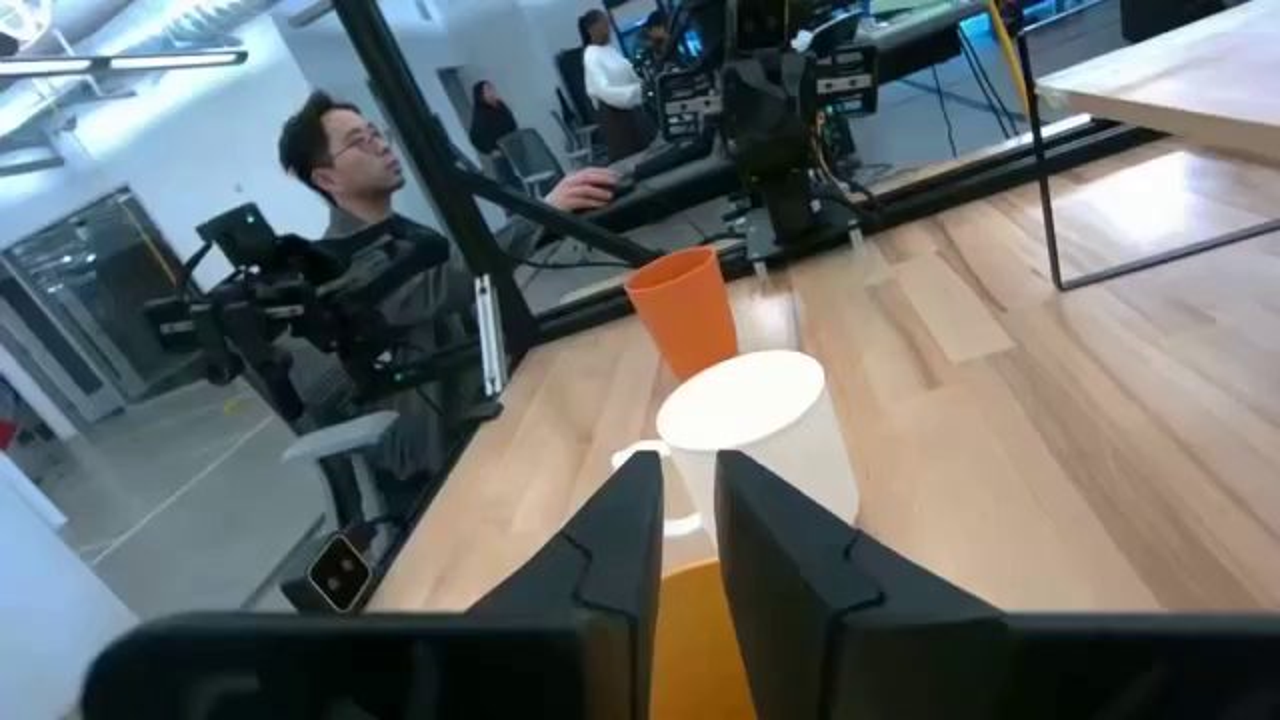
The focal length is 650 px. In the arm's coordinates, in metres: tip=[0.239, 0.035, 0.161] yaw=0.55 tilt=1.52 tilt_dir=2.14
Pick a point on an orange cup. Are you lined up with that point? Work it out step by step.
Orange cup: at (677, 293)
Where the gripper would land, going straight down: below the picture
Error right in the picture ≈ -0.015 m
Error up in the picture ≈ 0.389 m
Picture right, in the arm's axes = (cos(yaw), sin(yaw)) = (cos(0.55), sin(0.55)) = (0.853, 0.523)
Picture up, in the arm's axes = (-sin(yaw), cos(yaw)) = (-0.523, 0.853)
Move = error right × picture right + error up × picture up = -0.015 × (0.853, 0.523) + 0.389 × (-0.523, 0.853) = (-0.216, 0.324) m
New position = tip + move = (0.239, 0.035) + (-0.216, 0.324) = (0.023, 0.359) m
Distance to move = √((-0.216)² + 0.324²) = 0.389 m
Lined up (within 0.02 m)? 0.389 ≥ 0.02, so no
